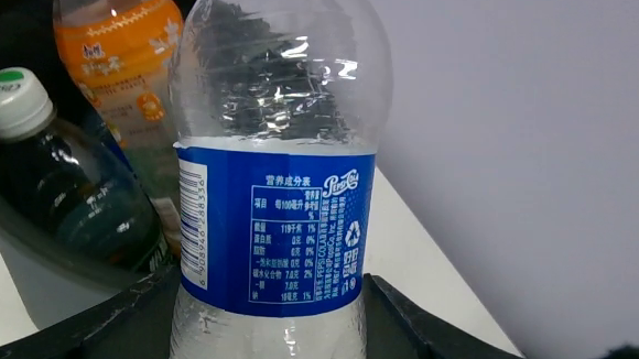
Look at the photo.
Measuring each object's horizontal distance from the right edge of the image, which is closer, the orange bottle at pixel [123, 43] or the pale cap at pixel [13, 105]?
the orange bottle
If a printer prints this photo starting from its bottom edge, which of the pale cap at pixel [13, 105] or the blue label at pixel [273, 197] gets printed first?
the blue label
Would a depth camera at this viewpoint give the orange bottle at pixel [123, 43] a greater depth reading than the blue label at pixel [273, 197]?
yes
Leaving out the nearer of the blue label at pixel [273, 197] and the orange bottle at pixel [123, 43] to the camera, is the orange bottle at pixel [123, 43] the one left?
yes
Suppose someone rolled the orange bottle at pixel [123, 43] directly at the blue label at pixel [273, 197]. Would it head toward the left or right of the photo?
right
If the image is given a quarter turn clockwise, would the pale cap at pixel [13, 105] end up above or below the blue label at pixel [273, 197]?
above
